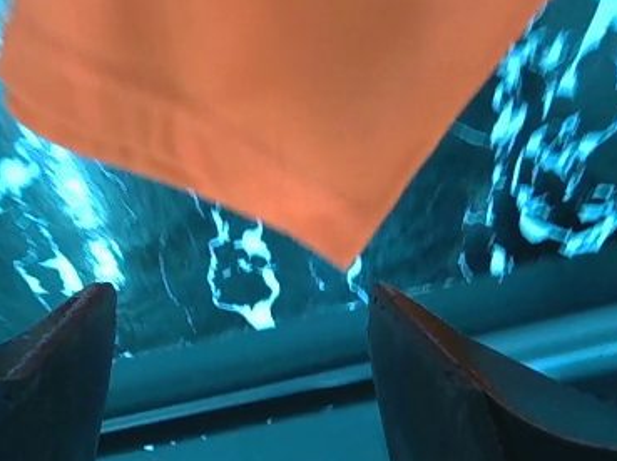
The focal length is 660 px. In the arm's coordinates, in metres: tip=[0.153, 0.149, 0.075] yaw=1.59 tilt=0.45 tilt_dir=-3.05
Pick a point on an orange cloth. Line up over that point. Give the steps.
Orange cloth: at (266, 0)
Going straight down, the gripper lands at: (247, 193)
Error right in the picture ≈ 0.005 m
Error up in the picture ≈ 0.059 m
Picture right, in the arm's axes = (cos(yaw), sin(yaw)) = (cos(1.59), sin(1.59)) = (-0.019, 1.000)
Picture up, in the arm's axes = (-sin(yaw), cos(yaw)) = (-1.000, -0.019)
Move = error right × picture right + error up × picture up = 0.005 × (-0.019, 1.000) + 0.059 × (-1.000, -0.019) = (-0.059, 0.004) m
Target = tip + move = (0.153, 0.149) + (-0.059, 0.004) = (0.094, 0.153) m
Distance to move = √((-0.059)² + 0.004²) = 0.059 m
Lined up before moving (within 0.02 m)? 0.059 ≥ 0.02, so no
